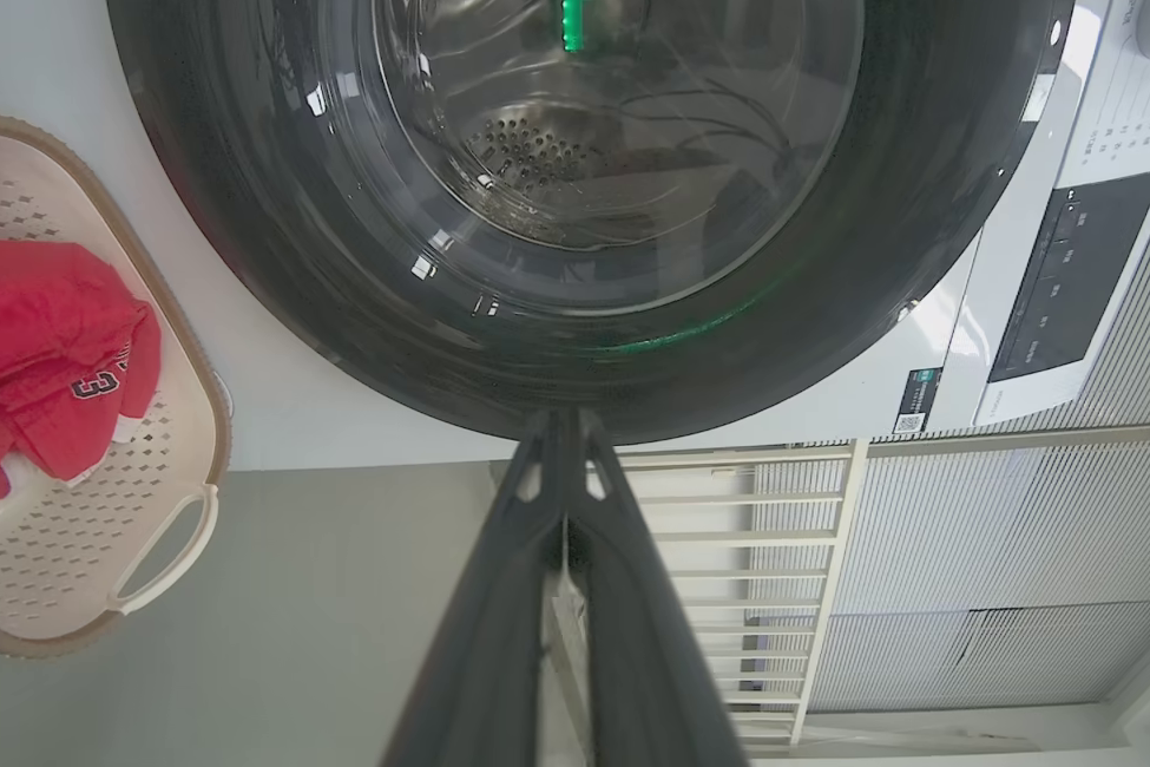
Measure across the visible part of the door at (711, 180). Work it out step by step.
Physical size ≈ 45.3 cm
Opposite edges: (175, 180), (1009, 180)
Size in pixels = 1009 - 175 = 834 px
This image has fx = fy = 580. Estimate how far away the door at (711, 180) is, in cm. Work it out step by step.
Depth = focal length × physical size / size in pixels = 580 × 45.3 / 834 = 31.5 cm
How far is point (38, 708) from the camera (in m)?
0.422
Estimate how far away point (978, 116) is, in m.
0.277
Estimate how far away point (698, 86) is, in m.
0.345
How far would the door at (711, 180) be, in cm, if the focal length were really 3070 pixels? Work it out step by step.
Depth = focal length × physical size / size in pixels = 3070 × 45.3 / 834 = 166.8 cm
